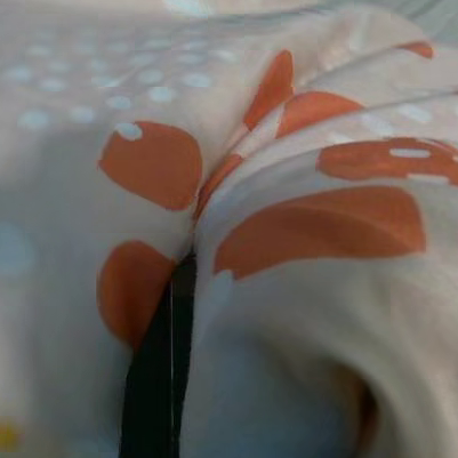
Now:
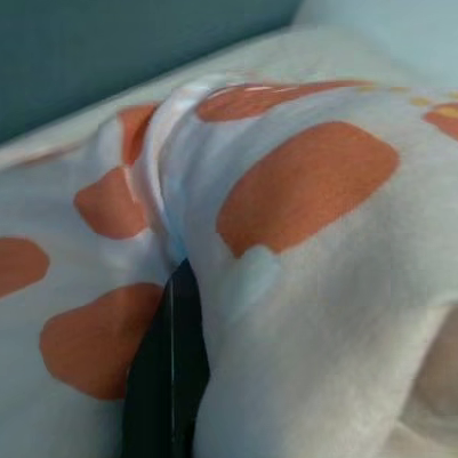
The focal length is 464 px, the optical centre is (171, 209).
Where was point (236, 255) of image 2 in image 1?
moved
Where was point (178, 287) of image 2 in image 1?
moved
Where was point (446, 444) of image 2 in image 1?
out of view
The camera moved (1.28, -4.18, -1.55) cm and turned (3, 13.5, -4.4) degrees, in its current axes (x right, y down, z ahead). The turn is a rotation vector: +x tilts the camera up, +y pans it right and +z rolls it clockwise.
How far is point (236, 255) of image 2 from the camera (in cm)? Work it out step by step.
In image 1: it moved, so can't triangulate
Estimated depth ≈ 6.5 cm
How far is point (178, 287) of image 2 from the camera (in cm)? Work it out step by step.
In image 1: it moved, so can't triangulate
Estimated depth ≈ 7.3 cm
